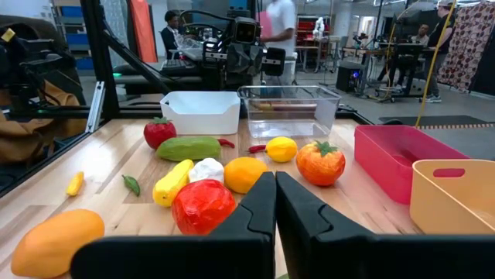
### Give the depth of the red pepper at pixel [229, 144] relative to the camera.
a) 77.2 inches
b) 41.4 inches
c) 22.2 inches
c

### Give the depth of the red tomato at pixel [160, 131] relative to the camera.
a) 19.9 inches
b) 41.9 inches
a

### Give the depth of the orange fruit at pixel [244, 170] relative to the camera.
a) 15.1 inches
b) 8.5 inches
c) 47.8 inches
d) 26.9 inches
a

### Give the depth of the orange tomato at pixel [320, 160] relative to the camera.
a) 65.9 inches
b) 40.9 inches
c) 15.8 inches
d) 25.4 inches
c

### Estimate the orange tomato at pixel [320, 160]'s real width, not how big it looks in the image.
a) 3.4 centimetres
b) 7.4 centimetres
b

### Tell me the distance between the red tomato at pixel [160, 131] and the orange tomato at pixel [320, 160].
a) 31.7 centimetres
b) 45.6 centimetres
a

